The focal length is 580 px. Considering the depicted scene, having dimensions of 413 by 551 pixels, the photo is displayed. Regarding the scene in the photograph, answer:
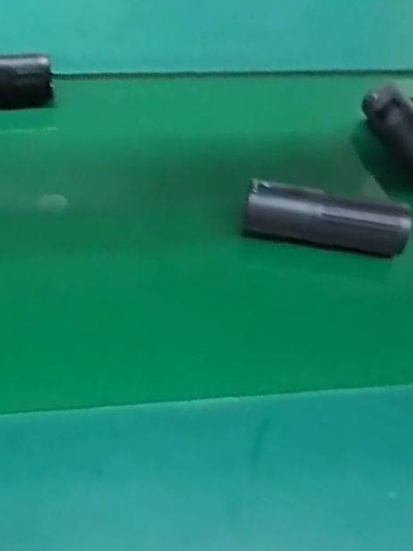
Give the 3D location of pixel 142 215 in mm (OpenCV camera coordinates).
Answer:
(-93, -87, 836)

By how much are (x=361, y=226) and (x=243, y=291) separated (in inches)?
10.44

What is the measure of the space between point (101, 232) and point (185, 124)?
0.648 ft

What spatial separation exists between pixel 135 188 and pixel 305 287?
27.9 centimetres

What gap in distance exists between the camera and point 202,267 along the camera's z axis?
0.838 meters

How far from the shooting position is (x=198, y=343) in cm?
83.4

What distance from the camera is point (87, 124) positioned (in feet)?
2.609

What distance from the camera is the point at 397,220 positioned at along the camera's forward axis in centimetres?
58.8

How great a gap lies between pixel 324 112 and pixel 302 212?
304 millimetres

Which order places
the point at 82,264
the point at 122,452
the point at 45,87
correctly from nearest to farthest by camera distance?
1. the point at 122,452
2. the point at 45,87
3. the point at 82,264

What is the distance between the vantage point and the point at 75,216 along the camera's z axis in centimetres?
82.7

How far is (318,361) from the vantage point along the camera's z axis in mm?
786

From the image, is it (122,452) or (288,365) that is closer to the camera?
(122,452)

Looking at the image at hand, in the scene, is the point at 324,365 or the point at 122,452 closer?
the point at 122,452

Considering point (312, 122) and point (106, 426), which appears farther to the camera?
point (312, 122)

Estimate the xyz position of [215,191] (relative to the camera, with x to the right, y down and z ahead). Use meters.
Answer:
(0.012, -0.121, 0.827)

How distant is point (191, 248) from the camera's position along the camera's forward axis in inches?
33.06

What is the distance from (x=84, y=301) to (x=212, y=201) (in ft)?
0.779

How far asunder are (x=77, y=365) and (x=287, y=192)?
16.88 inches

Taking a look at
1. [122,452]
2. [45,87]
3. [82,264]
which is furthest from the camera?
[82,264]

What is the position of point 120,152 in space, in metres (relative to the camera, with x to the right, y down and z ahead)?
(-0.124, -0.175, 0.815)

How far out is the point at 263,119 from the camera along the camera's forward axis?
810 mm

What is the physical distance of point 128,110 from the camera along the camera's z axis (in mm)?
800
